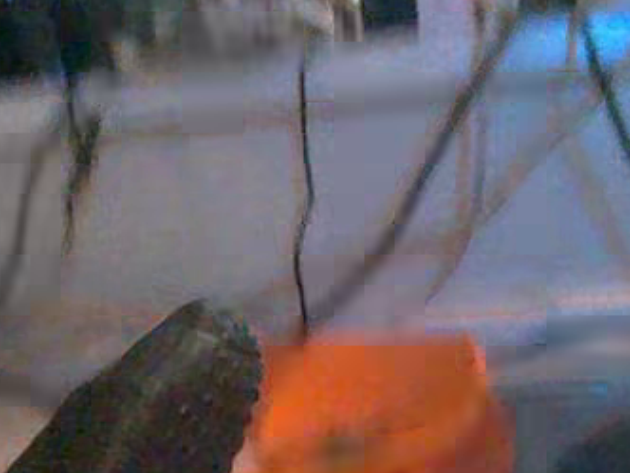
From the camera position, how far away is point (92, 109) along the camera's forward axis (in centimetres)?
56.1

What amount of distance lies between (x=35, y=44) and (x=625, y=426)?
0.520 metres

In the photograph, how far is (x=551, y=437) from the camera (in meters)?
0.428

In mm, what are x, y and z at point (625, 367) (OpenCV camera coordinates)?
(209, 88, 491)

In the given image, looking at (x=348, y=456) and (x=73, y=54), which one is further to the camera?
(x=73, y=54)

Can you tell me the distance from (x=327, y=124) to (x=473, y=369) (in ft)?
0.711

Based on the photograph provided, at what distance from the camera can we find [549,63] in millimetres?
486

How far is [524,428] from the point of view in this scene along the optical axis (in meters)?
0.441

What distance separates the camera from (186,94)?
54.6 cm

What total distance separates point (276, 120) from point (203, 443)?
1.533 feet

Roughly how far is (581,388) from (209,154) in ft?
0.988

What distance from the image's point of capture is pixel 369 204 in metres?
0.533

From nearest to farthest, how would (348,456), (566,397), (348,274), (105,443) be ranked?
(105,443), (348,456), (566,397), (348,274)

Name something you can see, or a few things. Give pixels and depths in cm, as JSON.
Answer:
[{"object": "orange bowl", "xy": [378, 426], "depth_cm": 41.6}]

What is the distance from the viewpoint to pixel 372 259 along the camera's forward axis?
54.1cm

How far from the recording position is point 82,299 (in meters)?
0.610

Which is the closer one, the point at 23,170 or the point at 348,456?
the point at 348,456

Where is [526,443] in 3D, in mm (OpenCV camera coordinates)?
(122, 120, 425)
